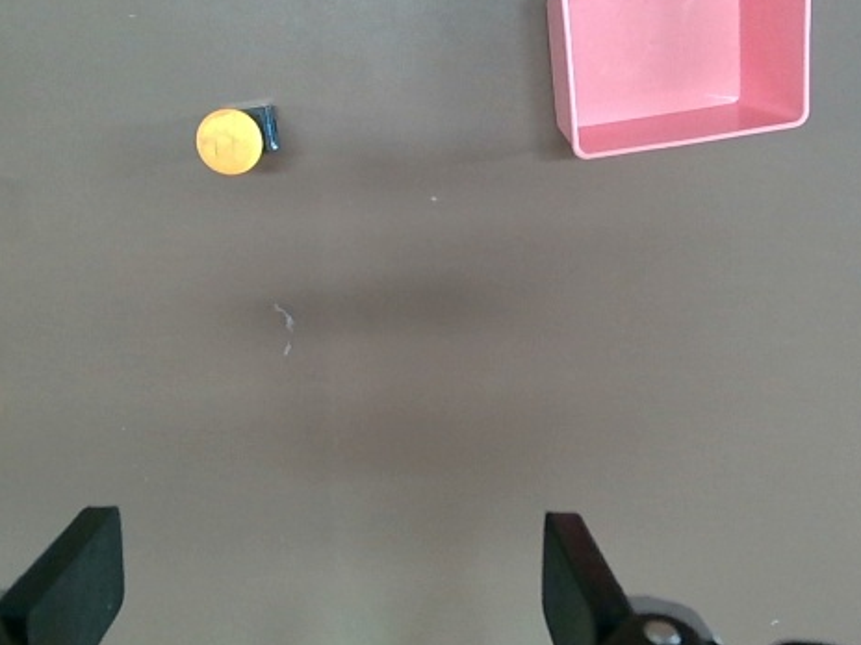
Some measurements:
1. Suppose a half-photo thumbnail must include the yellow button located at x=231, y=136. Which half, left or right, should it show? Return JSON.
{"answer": "left"}
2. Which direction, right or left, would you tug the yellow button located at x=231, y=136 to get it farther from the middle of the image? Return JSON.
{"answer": "left"}
